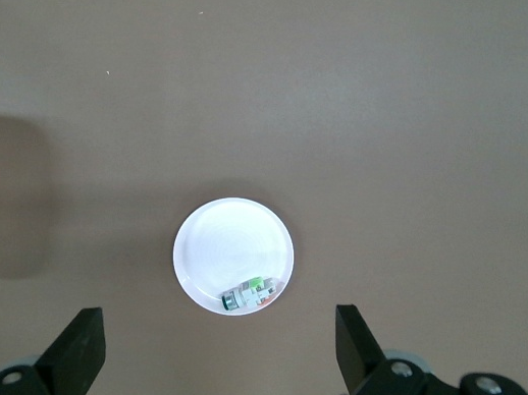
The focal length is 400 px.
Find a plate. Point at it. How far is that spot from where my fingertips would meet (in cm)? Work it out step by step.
Where the fingertips would meet: at (219, 314), depth: about 16.4 cm
Plate: at (233, 240), depth: about 61.5 cm
Ahead = object depth - fingertip depth = 61.5 - 16.4 = 45.1 cm
Right of the fingertips: about -0.8 cm
Down from the fingertips: about 5.0 cm
Total distance = sqrt(ahead^2 + right^2 + down^2) = sqrt(45.1^2 + (-0.8)^2 + 5.0^2) = 45.4 cm
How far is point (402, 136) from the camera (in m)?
0.602
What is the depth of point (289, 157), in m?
0.607
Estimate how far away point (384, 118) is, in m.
0.600
